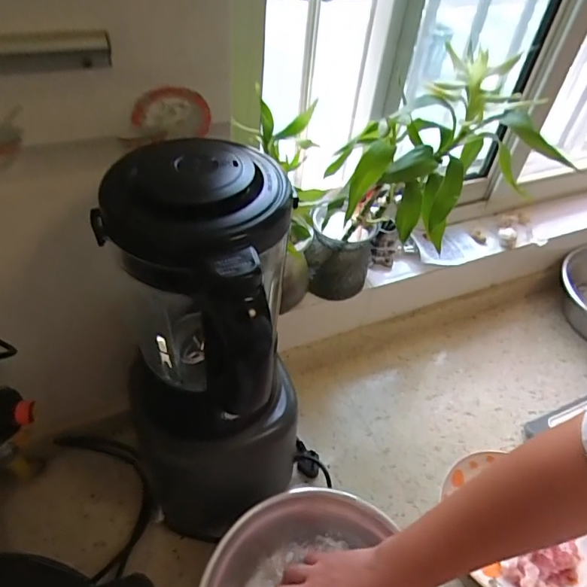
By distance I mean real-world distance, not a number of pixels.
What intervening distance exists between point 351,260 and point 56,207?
0.39 metres

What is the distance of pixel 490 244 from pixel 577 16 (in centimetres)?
36.3

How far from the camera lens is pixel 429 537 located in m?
0.46

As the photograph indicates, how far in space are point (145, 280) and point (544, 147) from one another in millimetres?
442

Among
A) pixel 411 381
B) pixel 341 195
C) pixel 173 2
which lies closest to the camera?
pixel 173 2

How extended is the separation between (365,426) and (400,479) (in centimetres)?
9.4

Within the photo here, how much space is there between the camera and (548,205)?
0.96m

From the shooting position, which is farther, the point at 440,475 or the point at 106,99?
the point at 440,475

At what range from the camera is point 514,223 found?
0.89 meters

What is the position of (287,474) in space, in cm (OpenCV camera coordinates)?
(-0.8, 24.8, 65.1)

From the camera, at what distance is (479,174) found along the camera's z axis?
35.25 inches

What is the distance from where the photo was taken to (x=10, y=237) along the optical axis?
0.47 meters

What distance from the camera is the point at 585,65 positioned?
36.98 inches

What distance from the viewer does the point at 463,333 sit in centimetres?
90.0

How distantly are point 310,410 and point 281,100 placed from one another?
2.324 feet

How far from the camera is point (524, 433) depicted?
2.483 feet

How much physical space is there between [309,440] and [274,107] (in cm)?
78.5

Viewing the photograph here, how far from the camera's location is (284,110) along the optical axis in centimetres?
111.2

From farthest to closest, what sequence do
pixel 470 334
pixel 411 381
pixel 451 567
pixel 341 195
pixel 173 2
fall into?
1. pixel 470 334
2. pixel 411 381
3. pixel 341 195
4. pixel 451 567
5. pixel 173 2

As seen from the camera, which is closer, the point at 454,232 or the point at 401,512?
the point at 401,512

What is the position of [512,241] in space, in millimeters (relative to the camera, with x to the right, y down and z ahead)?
(398, -94, 861)

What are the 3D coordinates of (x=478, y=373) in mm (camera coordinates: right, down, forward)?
(325, 141, 833)

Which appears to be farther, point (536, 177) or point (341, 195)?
point (536, 177)
